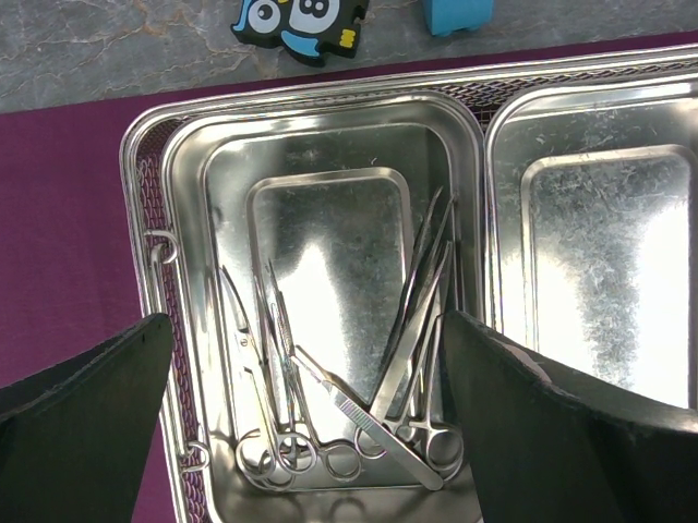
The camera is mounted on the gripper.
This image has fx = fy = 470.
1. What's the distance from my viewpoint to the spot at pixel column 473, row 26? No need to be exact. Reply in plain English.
Close to 261 mm.
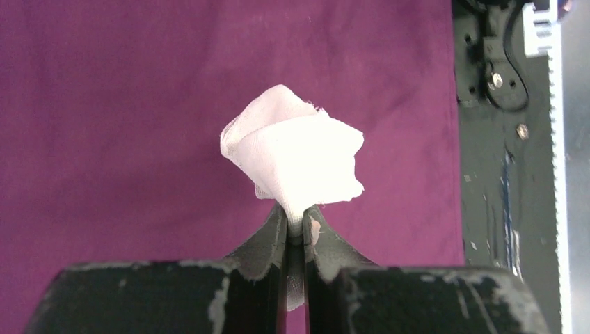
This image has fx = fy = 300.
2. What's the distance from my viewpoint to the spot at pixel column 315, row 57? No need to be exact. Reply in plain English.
Close to 218 mm.
